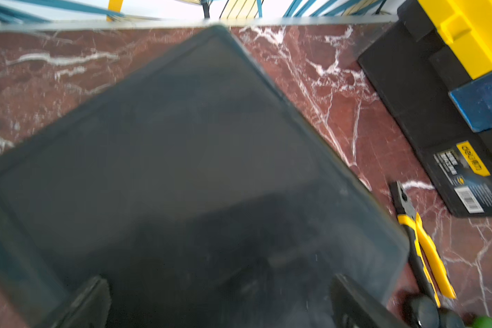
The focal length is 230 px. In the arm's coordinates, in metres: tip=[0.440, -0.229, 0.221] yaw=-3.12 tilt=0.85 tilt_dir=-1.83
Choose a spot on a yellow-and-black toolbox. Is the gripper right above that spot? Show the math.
Yellow-and-black toolbox: at (481, 53)
Where the gripper would land: (207, 278)
Error right in the picture: about 0.376 m
Error up in the picture: about 0.232 m
Picture right, in the arm's axes = (cos(yaw), sin(yaw)) = (cos(-3.12), sin(-3.12)) = (-1.000, -0.022)
Picture up, in the arm's axes = (-sin(yaw), cos(yaw)) = (0.022, -1.000)
Move = error right * picture right + error up * picture up = 0.376 * (-1.000, -0.022) + 0.232 * (0.022, -1.000) = (-0.371, -0.240) m
Target = tip + move = (0.440, -0.229) + (-0.371, -0.240) = (0.069, -0.469) m
Length of the move = sqrt((-0.371)^2 + (-0.240)^2) = 0.442 m
Lined up (within 0.02 m)? 0.442 >= 0.02, so no
